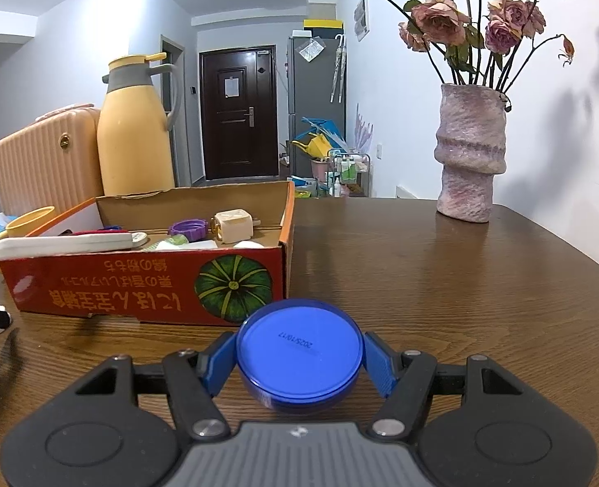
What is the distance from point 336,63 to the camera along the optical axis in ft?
8.53

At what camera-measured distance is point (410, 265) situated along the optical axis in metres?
0.34

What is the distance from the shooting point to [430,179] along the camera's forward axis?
1.12 m

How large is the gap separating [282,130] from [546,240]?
4.35m

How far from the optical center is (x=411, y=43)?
46.0 centimetres

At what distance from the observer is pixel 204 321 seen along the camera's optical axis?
234mm

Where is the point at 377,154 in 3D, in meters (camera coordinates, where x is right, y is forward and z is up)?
(0.485, 1.831, 0.562)

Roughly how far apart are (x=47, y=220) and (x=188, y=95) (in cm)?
425.2

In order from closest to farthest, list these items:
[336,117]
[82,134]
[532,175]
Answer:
[82,134]
[532,175]
[336,117]

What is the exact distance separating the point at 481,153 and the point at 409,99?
3.312 feet

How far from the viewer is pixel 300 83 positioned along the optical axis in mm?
2701

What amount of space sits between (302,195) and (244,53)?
2878 millimetres

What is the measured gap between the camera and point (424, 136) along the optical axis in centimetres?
114.5

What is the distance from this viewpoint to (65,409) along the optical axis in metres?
0.05

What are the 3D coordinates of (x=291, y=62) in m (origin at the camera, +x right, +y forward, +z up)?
(-0.081, 2.636, 1.783)

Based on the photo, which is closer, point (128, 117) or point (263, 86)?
point (128, 117)

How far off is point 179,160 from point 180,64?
1.39m

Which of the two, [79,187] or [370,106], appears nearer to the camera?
[79,187]

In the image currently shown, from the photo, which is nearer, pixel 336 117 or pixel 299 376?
pixel 299 376

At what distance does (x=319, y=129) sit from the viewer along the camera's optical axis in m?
2.50

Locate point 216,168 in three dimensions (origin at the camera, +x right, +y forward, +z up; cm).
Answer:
(-130.1, 458.7, 118.7)

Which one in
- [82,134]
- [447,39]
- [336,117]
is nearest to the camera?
[447,39]

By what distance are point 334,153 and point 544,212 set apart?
185.0cm
